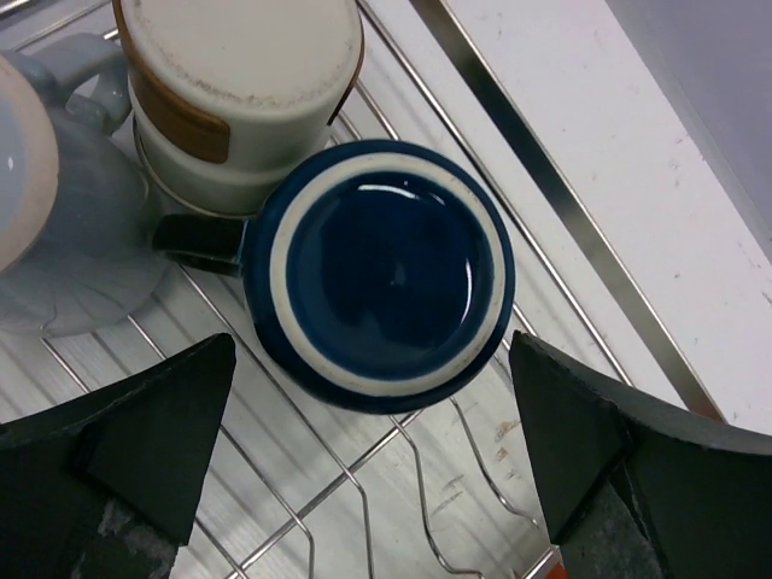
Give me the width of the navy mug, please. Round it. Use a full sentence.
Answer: The width of the navy mug is 3 inches.
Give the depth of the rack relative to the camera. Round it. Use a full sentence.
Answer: From the viewpoint of this photo, the rack is 9 inches away.
